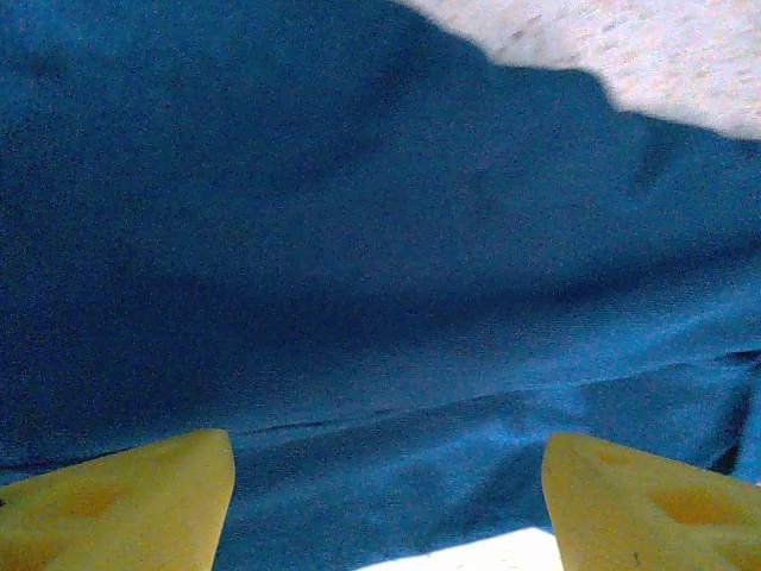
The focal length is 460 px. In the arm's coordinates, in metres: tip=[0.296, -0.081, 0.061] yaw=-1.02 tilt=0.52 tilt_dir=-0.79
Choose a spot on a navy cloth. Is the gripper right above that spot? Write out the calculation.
Navy cloth: at (321, 234)
Going straight down, the gripper lands at: (313, 362)
Gap right in the image ≈ 0.006 m
Gap up in the image ≈ 0.035 m
Image right, in the arm's axes = (cos(yaw), sin(yaw)) = (cos(-1.02), sin(-1.02)) = (0.523, -0.852)
Image up, in the arm's axes = (-sin(yaw), cos(yaw)) = (0.852, 0.523)
Move = gap right × image right + gap up × image up = 0.006 × (0.523, -0.852) + 0.035 × (0.852, 0.523) = (0.033, 0.013) m
Target = tip + move = (0.296, -0.081) + (0.033, 0.013) = (0.329, -0.068) m
Length of the move = √(0.033² + 0.013²) = 0.035 m
Lined up (within 0.02 m)? 0.035 ≥ 0.02, so no
